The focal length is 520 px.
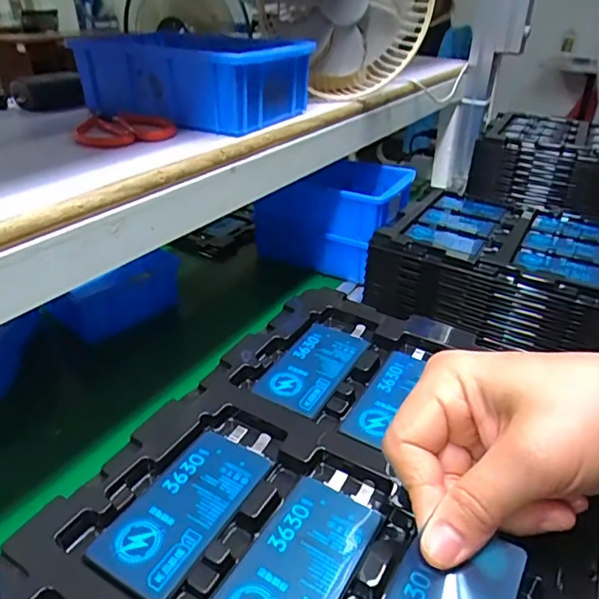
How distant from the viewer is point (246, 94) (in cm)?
41.9

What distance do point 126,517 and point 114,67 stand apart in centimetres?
38.5

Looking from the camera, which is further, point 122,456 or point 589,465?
point 122,456

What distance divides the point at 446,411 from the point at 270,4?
1.591 ft

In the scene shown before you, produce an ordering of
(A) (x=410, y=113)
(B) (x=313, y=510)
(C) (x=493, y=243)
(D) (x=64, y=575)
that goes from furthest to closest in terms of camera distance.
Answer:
(A) (x=410, y=113) > (C) (x=493, y=243) > (B) (x=313, y=510) > (D) (x=64, y=575)

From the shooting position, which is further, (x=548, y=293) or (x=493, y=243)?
(x=493, y=243)

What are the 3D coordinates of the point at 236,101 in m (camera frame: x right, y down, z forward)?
(-0.051, -0.160, 0.416)

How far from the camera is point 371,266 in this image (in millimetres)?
576

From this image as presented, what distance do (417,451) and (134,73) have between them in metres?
0.40

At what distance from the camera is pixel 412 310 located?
57.7 centimetres

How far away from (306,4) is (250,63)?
17.6cm

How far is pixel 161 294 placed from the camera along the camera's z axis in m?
0.59

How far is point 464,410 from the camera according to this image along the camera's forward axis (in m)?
0.21

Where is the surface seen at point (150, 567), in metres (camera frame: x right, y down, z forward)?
(-0.062, 0.111, 0.214)

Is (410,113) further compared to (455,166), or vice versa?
(455,166)

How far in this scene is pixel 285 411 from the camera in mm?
290

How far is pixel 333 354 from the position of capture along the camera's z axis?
340 millimetres

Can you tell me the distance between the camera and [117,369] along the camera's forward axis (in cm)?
63.6

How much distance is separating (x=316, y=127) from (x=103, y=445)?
0.45 meters

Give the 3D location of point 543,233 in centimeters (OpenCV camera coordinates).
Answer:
(28.4, -7.7, 60.0)

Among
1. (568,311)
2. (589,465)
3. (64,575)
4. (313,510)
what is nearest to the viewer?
(589,465)

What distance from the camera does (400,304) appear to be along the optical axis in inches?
22.81

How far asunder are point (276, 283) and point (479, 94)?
1.582 feet
